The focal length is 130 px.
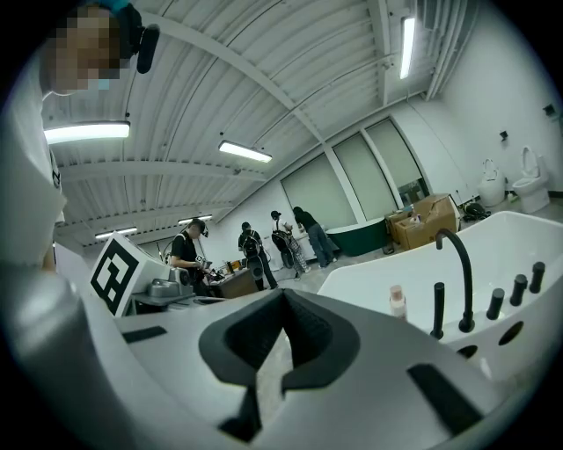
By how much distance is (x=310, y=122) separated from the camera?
2435 millimetres

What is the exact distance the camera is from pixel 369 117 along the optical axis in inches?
94.72

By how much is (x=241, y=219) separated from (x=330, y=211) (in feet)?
10.972

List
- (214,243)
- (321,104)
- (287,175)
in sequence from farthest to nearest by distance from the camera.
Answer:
(214,243) → (287,175) → (321,104)

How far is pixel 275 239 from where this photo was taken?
3015 mm

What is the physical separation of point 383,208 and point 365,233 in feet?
3.460

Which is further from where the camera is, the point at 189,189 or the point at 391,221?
the point at 189,189

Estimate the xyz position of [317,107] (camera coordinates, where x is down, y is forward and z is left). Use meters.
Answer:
(-2.268, 2.047, -0.663)

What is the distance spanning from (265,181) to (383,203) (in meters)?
3.400

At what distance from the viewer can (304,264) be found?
117.72 inches

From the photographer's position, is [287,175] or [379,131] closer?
[379,131]

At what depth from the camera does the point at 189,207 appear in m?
3.771

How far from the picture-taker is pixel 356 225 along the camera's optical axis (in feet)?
9.513

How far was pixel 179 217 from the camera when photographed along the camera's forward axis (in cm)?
416.9

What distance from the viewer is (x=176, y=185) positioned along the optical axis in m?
2.599

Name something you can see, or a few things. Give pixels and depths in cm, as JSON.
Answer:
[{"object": "bottle", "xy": [397, 301], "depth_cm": 25.3}]

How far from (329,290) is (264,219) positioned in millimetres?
3875

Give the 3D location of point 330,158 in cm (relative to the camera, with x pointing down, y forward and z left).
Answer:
(-173.5, 318.7, -124.7)
